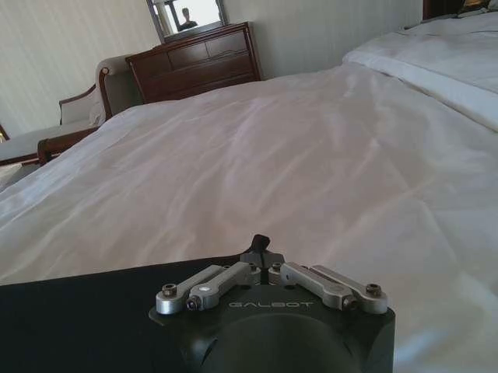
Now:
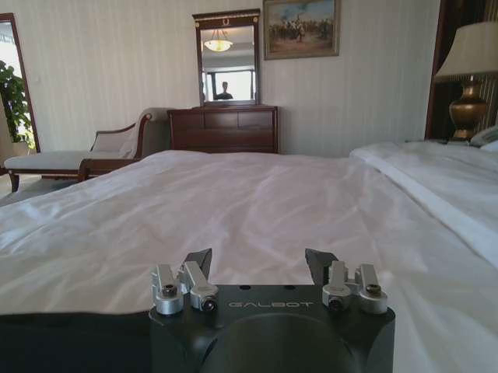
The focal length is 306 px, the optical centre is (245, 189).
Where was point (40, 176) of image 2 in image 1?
[19, 165]
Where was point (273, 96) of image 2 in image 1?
[240, 11]
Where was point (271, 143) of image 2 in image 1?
[251, 68]
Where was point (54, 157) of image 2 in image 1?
[21, 142]
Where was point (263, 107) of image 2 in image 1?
[232, 27]
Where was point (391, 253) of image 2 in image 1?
[463, 227]
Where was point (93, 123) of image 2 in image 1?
[53, 93]
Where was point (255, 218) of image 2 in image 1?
[233, 194]
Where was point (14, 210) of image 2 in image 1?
out of view
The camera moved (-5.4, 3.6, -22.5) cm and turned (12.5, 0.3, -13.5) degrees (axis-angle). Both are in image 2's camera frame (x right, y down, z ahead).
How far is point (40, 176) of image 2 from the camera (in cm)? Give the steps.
Same point in image 1: (19, 165)
Lens distortion: small
With the camera's turn undone = (19, 165) rotated by (-12.5, -0.3, 13.5) degrees = (23, 179)
Parallax in x = 23 − 40 = -17 px
Pixels from centre = 23 − 245 = -222 px
Depth = (focal length × move right − pixels from centre × move ahead) ÷ parallax = (306 × (-5.4) − (-222) × (-22.5)) ÷ (-17) = (-1652.4 − 4995) ÷ (-17) = -6647.4 ÷ (-17) = 391.0 cm
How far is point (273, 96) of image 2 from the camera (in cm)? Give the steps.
Same point in image 1: (240, 11)
Lens distortion: small
With the camera's turn undone = (240, 11) rotated by (-12.5, -0.3, 13.5) degrees = (269, 94)
Parallax in x = 269 − 273 = -4 px, too small to triangulate
Depth ≈ 340.2 cm
